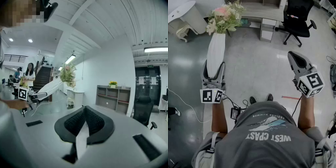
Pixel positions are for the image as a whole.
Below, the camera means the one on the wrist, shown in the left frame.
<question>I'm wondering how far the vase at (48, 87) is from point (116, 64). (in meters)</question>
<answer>1.414 meters</answer>
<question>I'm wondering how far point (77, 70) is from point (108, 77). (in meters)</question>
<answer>1.685 meters</answer>
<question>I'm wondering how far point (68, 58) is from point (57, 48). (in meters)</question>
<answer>0.685 meters</answer>
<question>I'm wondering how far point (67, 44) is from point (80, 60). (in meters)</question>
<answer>1.034 meters</answer>
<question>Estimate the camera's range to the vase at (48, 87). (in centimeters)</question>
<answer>30.1 centimeters</answer>
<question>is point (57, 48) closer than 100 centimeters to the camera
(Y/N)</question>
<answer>N</answer>
